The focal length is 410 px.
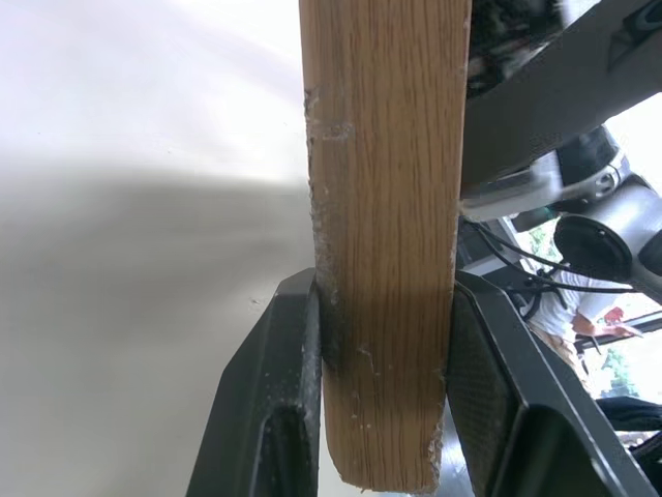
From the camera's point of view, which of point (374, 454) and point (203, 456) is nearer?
point (203, 456)

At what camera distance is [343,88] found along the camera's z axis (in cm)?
6.9

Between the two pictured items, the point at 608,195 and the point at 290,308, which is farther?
the point at 608,195

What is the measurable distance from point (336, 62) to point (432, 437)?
0.255 ft

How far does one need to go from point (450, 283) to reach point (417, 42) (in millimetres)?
42

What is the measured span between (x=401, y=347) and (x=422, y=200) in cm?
2.9

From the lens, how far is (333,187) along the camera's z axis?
0.239 ft

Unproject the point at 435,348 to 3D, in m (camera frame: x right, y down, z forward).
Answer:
(0.020, 0.019, 0.079)

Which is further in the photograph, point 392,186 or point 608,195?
point 608,195

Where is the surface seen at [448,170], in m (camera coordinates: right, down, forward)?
(0.020, -0.014, 0.071)

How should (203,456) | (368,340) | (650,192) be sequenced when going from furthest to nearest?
1. (650,192)
2. (368,340)
3. (203,456)

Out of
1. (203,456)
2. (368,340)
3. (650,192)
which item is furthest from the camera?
(650,192)

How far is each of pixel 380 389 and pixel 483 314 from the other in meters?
0.027

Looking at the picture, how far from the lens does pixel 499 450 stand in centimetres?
5.9

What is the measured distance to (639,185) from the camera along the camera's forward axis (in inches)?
10.89

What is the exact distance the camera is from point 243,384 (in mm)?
61

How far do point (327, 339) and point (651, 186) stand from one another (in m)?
0.300

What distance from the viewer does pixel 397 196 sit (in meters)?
0.072

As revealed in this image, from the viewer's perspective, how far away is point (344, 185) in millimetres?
72

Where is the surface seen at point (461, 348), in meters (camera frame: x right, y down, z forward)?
(0.024, 0.018, 0.073)

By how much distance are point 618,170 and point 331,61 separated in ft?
0.918

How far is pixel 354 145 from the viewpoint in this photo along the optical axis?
0.071 m

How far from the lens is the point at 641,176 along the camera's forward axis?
0.273 m
